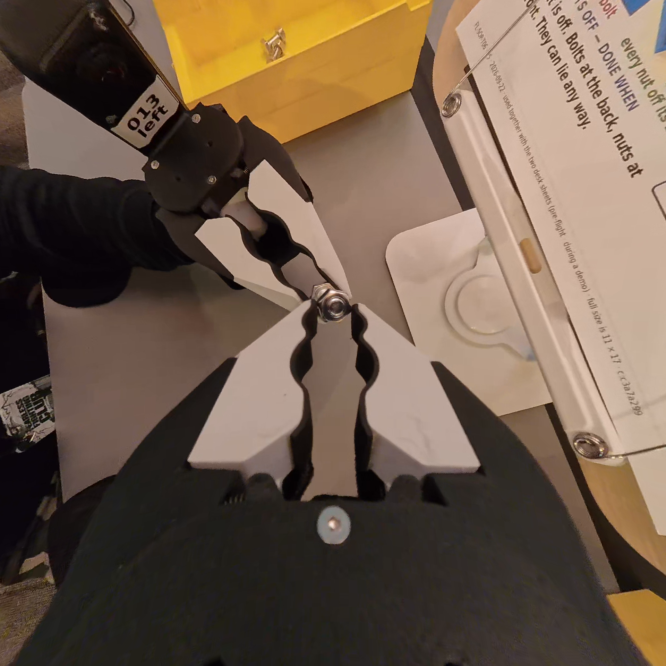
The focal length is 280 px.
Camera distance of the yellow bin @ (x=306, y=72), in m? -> 0.295
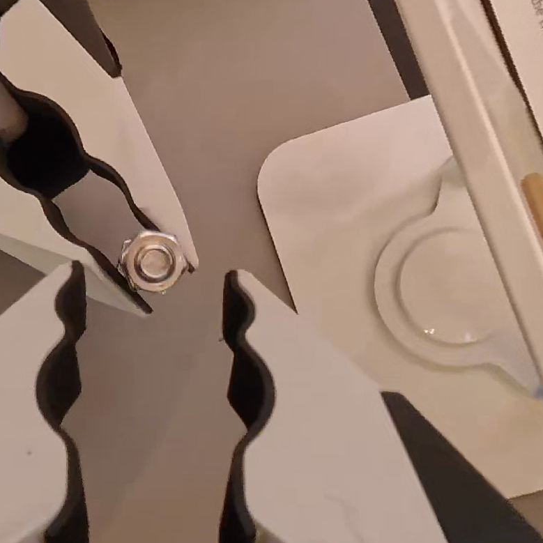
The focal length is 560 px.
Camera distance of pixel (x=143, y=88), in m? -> 0.366
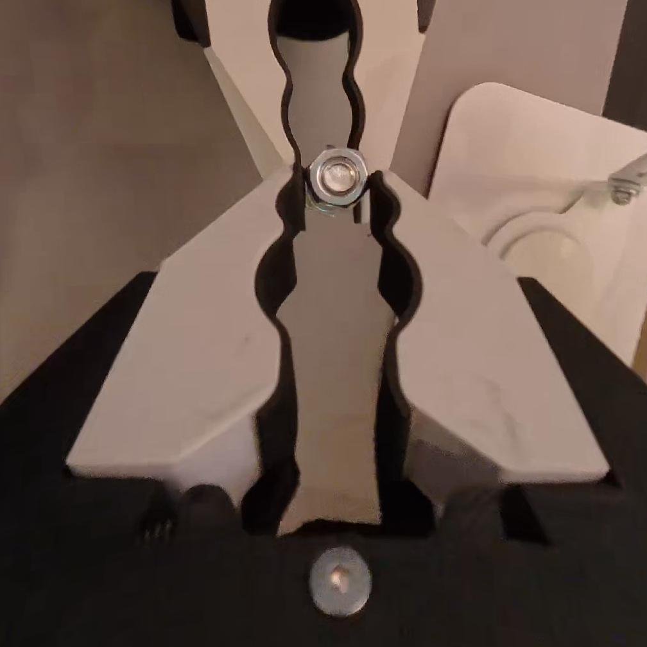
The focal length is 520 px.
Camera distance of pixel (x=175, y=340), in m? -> 0.083
